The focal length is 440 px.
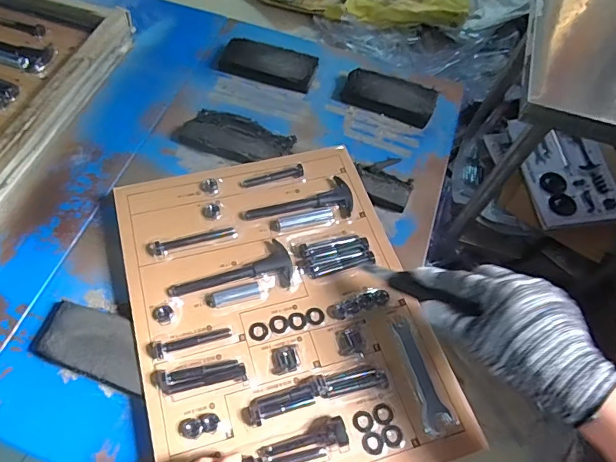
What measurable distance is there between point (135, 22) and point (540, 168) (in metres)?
1.31

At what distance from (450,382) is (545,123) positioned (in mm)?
788

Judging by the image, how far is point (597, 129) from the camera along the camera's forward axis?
3.320ft

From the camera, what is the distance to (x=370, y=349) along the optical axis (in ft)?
1.58

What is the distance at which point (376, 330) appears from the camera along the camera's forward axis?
1.599ft

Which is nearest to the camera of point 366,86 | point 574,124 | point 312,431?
point 312,431

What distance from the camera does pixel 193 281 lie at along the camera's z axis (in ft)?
1.58

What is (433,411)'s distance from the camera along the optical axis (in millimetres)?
452

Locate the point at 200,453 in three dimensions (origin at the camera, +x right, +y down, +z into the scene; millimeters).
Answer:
(-100, 208, 408)

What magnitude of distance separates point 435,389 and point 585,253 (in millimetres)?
1216

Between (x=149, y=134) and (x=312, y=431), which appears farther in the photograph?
(x=149, y=134)

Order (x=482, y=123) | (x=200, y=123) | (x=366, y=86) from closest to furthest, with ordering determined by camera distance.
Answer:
(x=200, y=123) < (x=366, y=86) < (x=482, y=123)

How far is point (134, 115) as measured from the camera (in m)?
0.66

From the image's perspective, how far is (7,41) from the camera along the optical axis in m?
0.65

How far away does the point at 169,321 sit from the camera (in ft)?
1.52

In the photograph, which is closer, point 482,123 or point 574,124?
point 574,124

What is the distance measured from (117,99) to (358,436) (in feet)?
1.88

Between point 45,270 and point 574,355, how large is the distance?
1.768ft

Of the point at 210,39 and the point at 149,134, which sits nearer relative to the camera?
the point at 149,134

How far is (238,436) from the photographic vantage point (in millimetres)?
422

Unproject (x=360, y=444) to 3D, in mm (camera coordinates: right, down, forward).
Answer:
(49, 203, 430)

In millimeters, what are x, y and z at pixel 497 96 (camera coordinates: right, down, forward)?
(682, -486, 1683)

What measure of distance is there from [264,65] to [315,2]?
217.5cm
